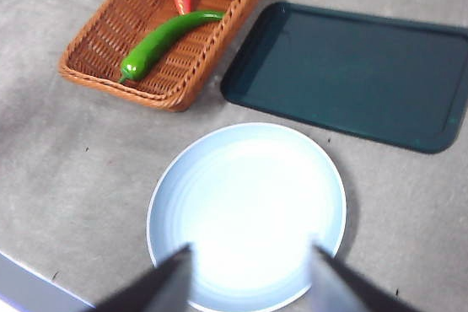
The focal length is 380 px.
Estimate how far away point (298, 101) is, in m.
0.433
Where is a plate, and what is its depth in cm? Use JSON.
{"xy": [253, 194], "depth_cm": 40.0}
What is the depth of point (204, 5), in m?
0.531
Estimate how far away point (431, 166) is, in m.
0.368
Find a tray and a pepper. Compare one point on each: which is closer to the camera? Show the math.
Tray: at (385, 80), depth ≈ 41.7 cm
Pepper: at (147, 52), depth ≈ 47.7 cm
Compare the depths: 41.7 < 47.7
Closer: tray
